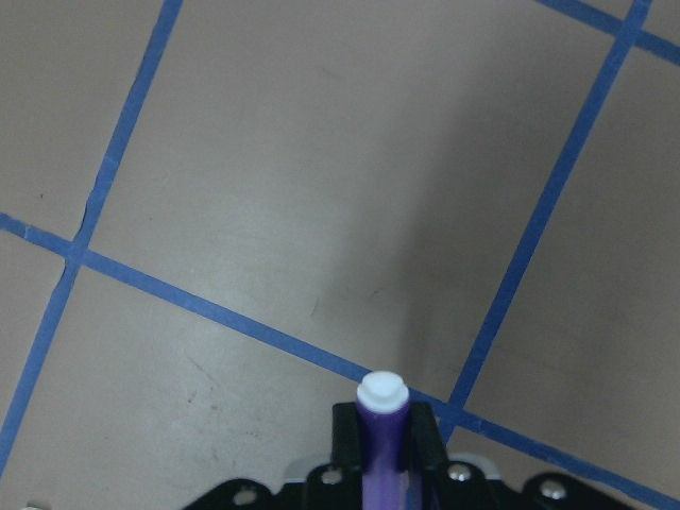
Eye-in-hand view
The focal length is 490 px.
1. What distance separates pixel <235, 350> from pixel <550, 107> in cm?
around 23.0 cm
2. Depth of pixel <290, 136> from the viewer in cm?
around 28.2 cm
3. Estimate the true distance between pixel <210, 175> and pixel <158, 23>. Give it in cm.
around 9.0 cm
